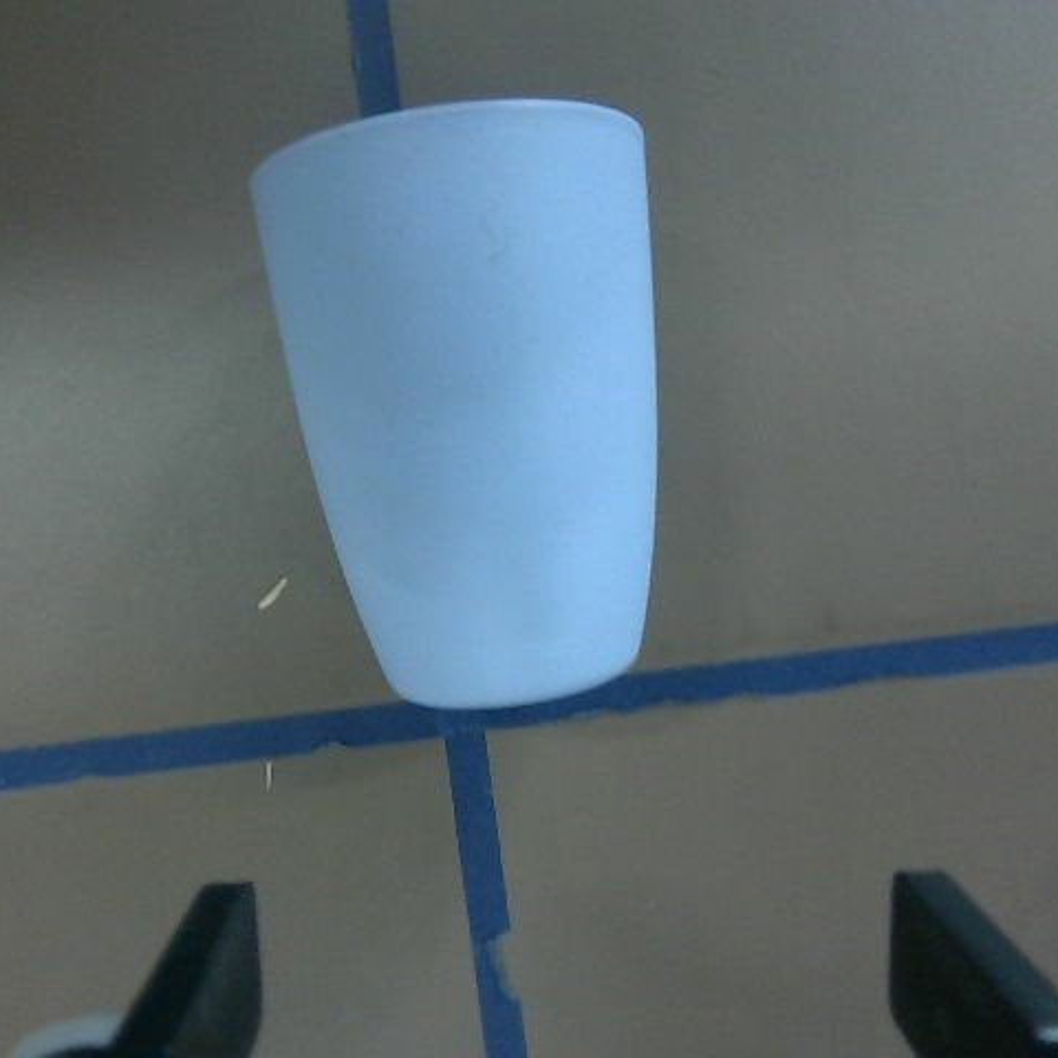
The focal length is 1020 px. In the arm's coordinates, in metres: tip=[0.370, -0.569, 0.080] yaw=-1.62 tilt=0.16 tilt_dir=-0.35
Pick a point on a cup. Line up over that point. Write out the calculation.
Cup: pixel (455, 247)
Going straight down, the gripper lands at: (528, 789)
Error right in the picture: about -0.016 m
Error up in the picture: about 0.106 m
Picture right, in the arm's axes = (cos(yaw), sin(yaw)) = (cos(-1.62), sin(-1.62)) = (-0.049, -0.999)
Picture up, in the arm's axes = (-sin(yaw), cos(yaw)) = (0.999, -0.049)
Move = error right * picture right + error up * picture up = -0.016 * (-0.049, -0.999) + 0.106 * (0.999, -0.049) = (0.107, 0.011) m
New position = tip + move = (0.370, -0.569) + (0.107, 0.011) = (0.477, -0.558) m
Distance to move = sqrt(0.107^2 + 0.011^2) = 0.108 m
Lined up already (within 0.02 m)? 0.108 >= 0.02, so no
